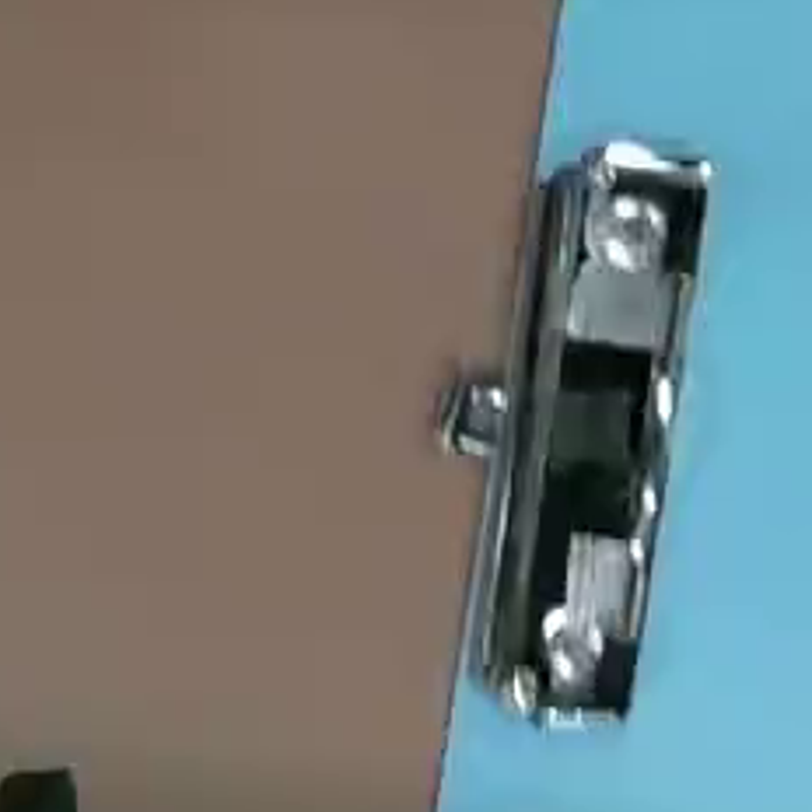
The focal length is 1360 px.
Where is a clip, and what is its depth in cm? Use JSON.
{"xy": [589, 432], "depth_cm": 22.2}
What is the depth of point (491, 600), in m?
0.230
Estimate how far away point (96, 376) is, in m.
0.232
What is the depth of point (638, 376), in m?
0.221
